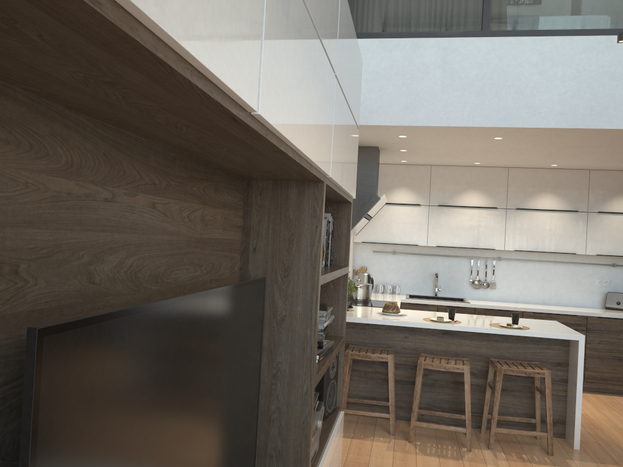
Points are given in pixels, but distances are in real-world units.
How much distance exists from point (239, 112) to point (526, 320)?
4.32 meters

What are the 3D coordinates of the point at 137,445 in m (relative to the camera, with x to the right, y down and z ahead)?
(-0.34, 0.42, 1.06)

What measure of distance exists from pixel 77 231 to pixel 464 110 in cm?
369

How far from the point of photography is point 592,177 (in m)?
5.97

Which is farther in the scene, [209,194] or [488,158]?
[488,158]

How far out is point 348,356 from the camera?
4184 mm

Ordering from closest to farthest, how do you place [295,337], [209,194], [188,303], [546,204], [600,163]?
[188,303] < [209,194] < [295,337] < [600,163] < [546,204]

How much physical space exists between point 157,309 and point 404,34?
381 cm

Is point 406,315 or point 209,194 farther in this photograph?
point 406,315

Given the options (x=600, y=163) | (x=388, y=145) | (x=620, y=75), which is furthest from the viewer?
(x=600, y=163)

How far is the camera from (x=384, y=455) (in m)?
3.71

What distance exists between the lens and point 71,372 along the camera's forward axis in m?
0.83

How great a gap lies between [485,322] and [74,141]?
13.1 feet

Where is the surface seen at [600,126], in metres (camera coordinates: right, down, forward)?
(2.16, -0.80, 4.03)

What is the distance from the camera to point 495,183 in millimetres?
6154

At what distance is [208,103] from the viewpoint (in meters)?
0.91

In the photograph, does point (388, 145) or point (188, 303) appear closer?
point (188, 303)

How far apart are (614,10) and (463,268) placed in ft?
10.7

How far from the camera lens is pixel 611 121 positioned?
402 cm

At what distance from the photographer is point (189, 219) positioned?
1.59 m

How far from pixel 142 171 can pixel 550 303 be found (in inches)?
238

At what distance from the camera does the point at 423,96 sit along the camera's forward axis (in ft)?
14.0

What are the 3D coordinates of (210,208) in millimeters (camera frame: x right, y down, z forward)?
(-327, -80, 1753)
